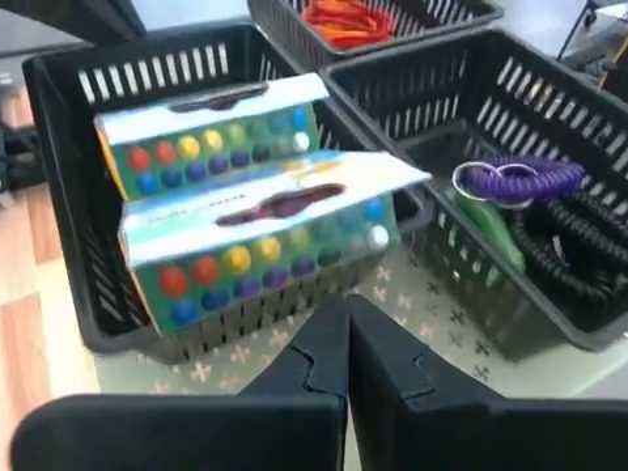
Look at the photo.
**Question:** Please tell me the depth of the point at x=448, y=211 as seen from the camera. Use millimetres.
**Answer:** 149 millimetres

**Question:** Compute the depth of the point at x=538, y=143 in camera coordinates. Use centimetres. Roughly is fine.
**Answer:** 22 centimetres

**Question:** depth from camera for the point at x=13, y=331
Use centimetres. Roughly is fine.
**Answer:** 32 centimetres

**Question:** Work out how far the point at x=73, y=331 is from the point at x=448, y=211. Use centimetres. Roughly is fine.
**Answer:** 30 centimetres

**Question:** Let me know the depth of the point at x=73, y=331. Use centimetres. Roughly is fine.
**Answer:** 32 centimetres

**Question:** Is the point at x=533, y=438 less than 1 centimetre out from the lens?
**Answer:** No

